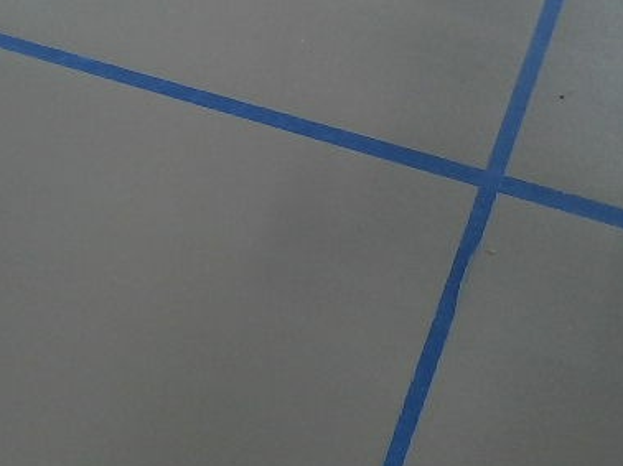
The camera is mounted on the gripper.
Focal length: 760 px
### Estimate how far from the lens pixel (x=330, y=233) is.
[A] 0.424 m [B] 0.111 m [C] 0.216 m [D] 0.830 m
A

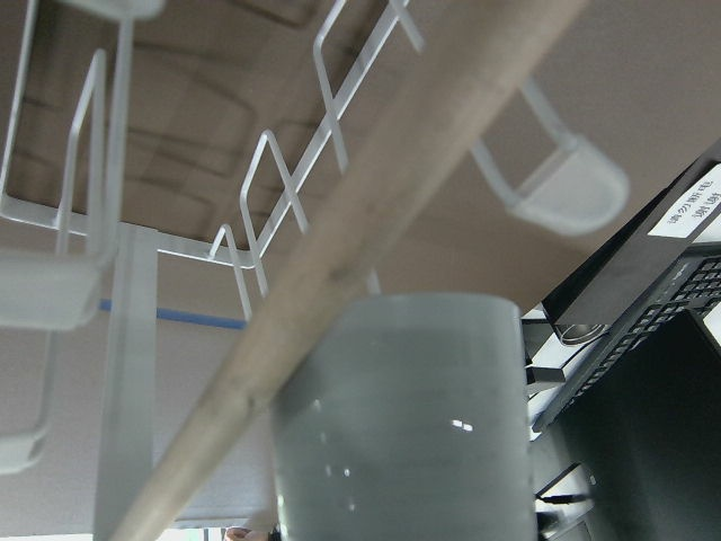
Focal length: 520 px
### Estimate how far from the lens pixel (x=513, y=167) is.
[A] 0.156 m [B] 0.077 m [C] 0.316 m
C

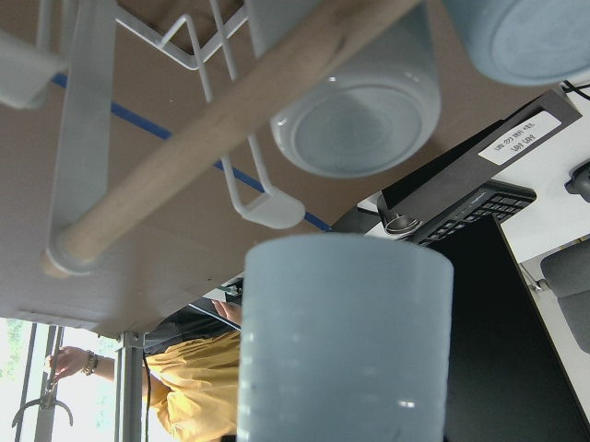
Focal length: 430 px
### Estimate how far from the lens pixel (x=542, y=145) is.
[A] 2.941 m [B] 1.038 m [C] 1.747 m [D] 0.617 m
D

